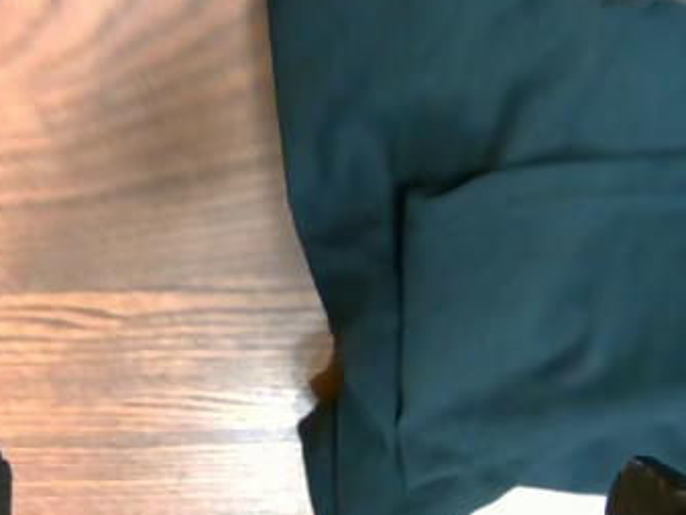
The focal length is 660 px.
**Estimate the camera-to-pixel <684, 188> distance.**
10.2 inches.

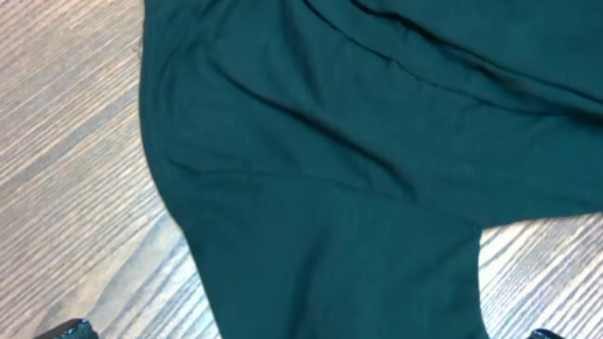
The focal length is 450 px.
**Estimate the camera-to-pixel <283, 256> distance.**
10.7 inches.

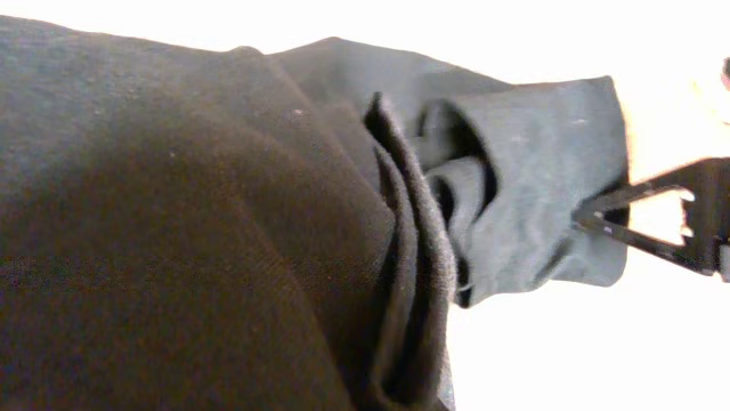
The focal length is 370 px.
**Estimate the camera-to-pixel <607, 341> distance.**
12.4 inches.

